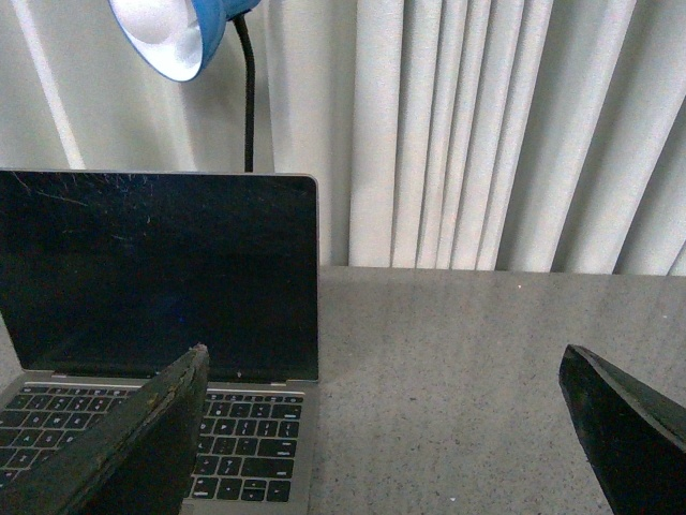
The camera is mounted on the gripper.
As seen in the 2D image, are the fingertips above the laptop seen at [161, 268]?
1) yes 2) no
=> 2) no
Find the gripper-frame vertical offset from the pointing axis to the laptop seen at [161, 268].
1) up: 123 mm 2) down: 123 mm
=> 2) down: 123 mm
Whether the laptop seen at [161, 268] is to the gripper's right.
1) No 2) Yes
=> 1) No
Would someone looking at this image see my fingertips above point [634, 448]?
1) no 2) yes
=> 2) yes
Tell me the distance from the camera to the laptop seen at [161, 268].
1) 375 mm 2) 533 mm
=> 1) 375 mm
